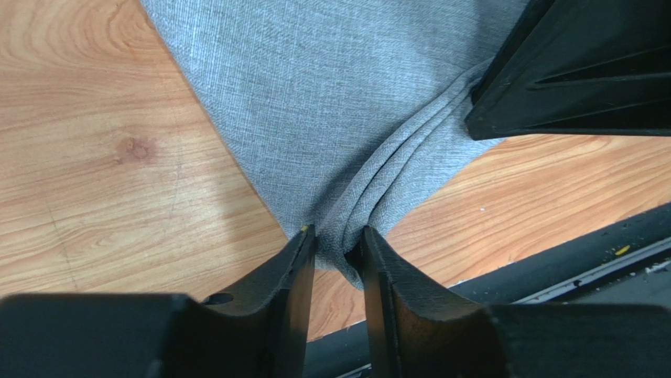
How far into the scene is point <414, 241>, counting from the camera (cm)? approx. 18.5 centimetres
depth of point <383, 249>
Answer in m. approx. 0.113 metres
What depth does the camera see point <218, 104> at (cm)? approx. 14.8 centimetres
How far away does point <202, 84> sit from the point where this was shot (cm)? approx. 14.6 centimetres
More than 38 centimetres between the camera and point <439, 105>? no
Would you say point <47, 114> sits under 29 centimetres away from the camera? yes
